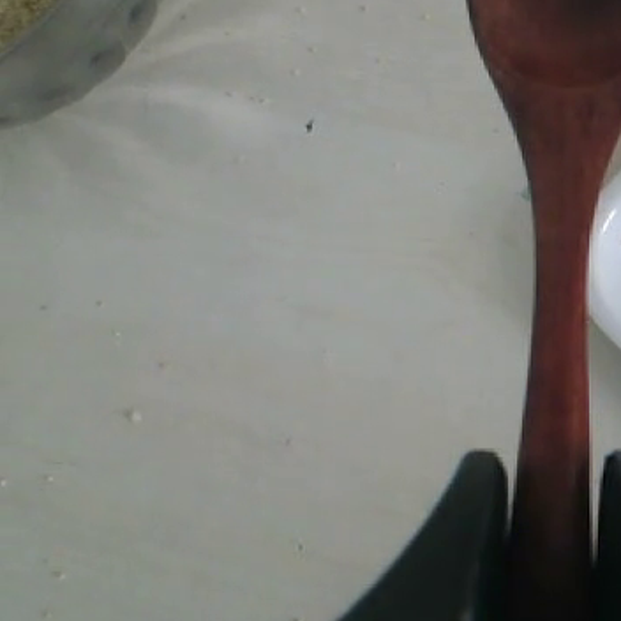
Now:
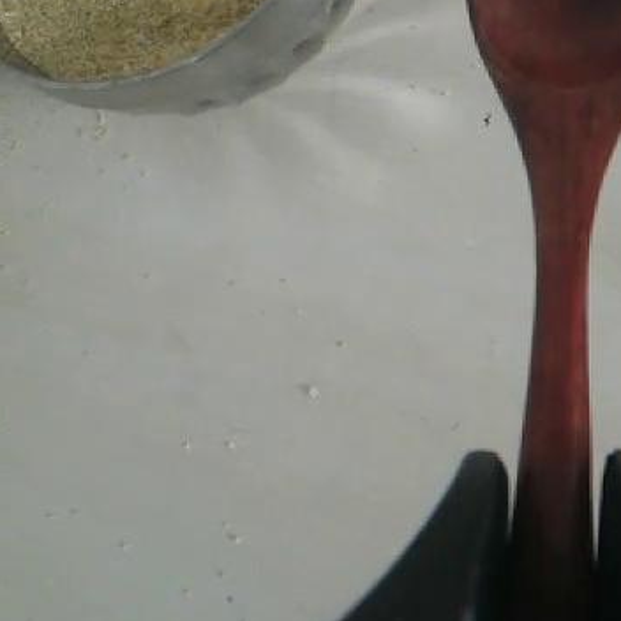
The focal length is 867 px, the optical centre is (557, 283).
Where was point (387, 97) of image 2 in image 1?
[203, 107]
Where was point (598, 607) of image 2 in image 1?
on the gripper
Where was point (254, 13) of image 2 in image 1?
[39, 22]
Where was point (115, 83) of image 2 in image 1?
out of view
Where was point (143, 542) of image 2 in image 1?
out of view
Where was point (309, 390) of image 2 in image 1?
[132, 415]
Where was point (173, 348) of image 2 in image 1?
out of view
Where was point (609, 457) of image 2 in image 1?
on the gripper
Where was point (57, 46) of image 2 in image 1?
out of view
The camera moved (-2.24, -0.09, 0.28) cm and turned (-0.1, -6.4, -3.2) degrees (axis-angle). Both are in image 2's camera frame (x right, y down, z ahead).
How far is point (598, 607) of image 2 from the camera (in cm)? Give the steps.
In image 1: it moves with the camera, so can't triangulate
Depth by eye ≈ 10.0 cm
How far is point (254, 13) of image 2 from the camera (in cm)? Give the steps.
In image 1: (39, 22)
Lens distortion: small
With the camera's turn undone = (39, 22) rotated by (0.1, 6.4, 3.2) degrees = (177, 11)
Parallax in x = 177 - 254 = -77 px
Pixels from centre = 177 - 557 = -380 px
Depth = (focal length * move right - pixels from centre * move ahead) / parallax = (867 * (-2.24) - (-380) * 0.28) / (-77) = (-1942.08 - (-106.4)) / (-77) = -1835.68 / (-77) = 23.8 cm
